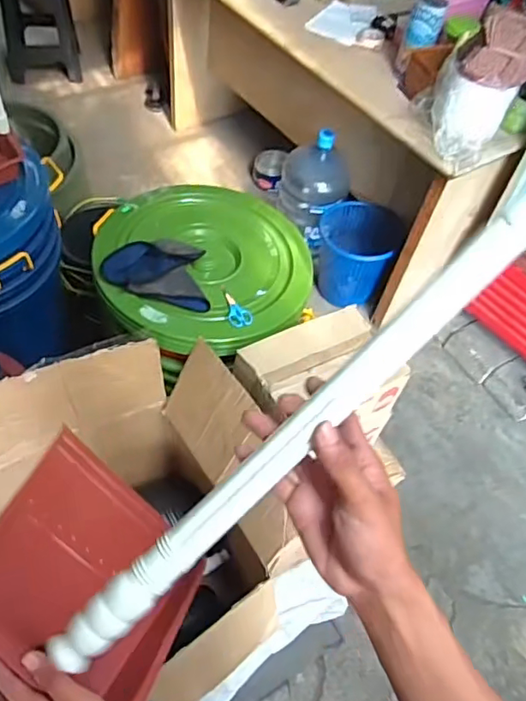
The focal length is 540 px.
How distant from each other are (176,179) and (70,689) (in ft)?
7.51

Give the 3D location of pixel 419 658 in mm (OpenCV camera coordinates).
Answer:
(116, 230, 376)

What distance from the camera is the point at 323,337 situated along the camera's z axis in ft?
3.67

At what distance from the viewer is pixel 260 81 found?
2415 mm

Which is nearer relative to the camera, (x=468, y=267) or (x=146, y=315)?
(x=468, y=267)

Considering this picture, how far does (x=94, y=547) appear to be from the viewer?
0.62 metres

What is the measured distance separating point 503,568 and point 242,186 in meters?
1.89

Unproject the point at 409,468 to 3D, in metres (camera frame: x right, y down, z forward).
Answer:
(0.496, 0.416, 1.832)

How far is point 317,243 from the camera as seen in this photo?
2127 millimetres

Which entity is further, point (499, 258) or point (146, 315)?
point (146, 315)

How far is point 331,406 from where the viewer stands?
40.1 cm

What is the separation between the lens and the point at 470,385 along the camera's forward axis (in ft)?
6.43

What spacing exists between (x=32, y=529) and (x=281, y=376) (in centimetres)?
60.3

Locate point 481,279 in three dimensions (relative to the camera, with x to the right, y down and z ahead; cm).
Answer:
(15.4, -4.6, 40.6)

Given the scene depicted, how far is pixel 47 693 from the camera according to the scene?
435 millimetres

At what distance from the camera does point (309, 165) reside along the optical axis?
208.6cm

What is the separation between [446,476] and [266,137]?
163.5 centimetres

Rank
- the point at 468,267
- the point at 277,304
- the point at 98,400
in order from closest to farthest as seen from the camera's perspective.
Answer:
the point at 468,267
the point at 98,400
the point at 277,304

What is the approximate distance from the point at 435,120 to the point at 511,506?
1.18 meters

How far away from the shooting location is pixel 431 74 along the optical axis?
1.70 metres

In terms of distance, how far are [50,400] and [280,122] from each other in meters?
1.82

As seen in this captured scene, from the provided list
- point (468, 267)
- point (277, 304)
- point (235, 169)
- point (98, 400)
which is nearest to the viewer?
point (468, 267)

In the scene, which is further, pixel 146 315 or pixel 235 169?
pixel 235 169
